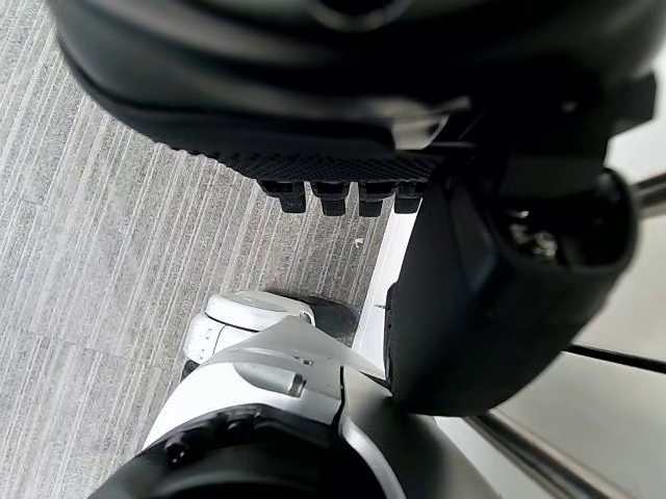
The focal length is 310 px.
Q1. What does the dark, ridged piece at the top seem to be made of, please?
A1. Black plastic or rubber

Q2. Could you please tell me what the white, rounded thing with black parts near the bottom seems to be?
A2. Part of a robot

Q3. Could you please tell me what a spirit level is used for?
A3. A spirit level is used to check whether a surface is level or upright.

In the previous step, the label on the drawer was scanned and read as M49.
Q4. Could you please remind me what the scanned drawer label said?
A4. M49

Q5. The spot at pixel (551, 478) or the grey striped floor @ (95, 292), farther from camera?
A5. the grey striped floor @ (95, 292)

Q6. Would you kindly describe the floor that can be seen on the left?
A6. The floor looks like grey carpet with pale stripes.

